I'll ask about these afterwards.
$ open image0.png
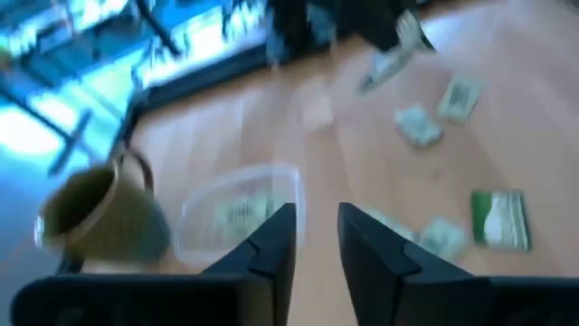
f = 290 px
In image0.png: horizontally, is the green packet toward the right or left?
right
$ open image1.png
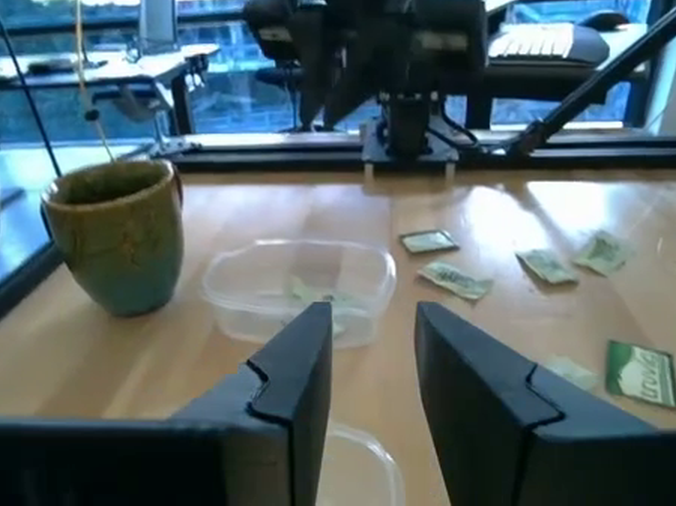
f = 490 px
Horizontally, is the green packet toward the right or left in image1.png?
right
